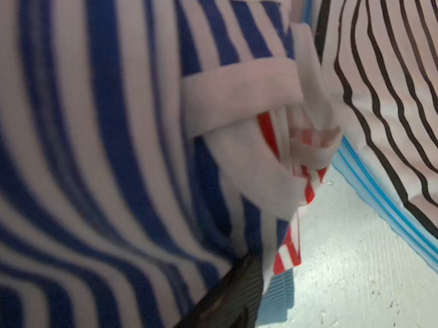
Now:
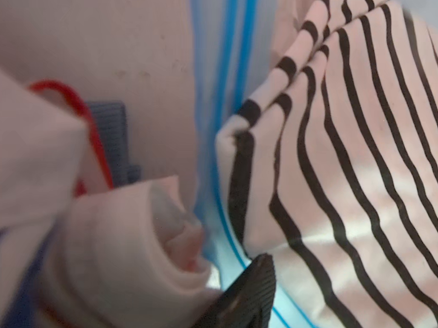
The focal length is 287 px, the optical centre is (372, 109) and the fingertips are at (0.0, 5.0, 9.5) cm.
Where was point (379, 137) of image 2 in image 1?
[404, 53]
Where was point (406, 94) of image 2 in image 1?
[425, 29]
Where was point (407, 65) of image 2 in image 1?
[427, 9]
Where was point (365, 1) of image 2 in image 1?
out of view
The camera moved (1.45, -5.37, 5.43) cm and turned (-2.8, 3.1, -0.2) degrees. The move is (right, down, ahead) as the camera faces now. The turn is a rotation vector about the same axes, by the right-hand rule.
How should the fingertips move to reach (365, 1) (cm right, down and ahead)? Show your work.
Match in image 1: out of view, so can't triangulate
Depth by eye ≈ 15.8 cm
Right of the camera ≈ -0.4 cm
Down from the camera ≈ -5.6 cm
Offset = (right, down, depth) − fingertips = (-0.4, -5.6, 15.8) − (0.0, 5.0, 9.5) = (-0.4, -10.6, 6.3) cm
Would the fingertips close on that exact spot? no
